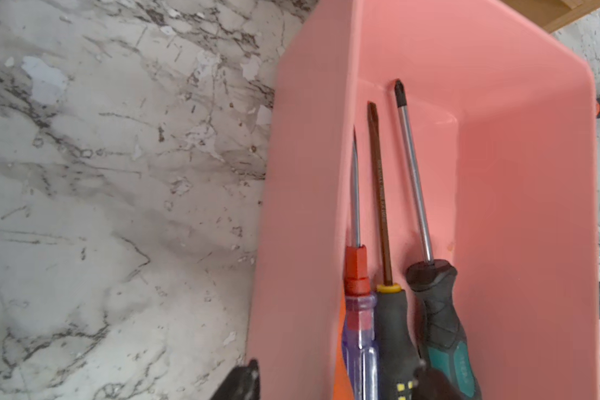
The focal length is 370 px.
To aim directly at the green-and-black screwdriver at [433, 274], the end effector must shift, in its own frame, down.
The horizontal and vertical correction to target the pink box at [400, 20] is 2.9 cm to the right and 7.3 cm up.
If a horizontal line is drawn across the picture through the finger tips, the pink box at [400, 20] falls above it.
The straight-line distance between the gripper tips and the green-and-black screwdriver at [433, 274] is 11.1 cm.
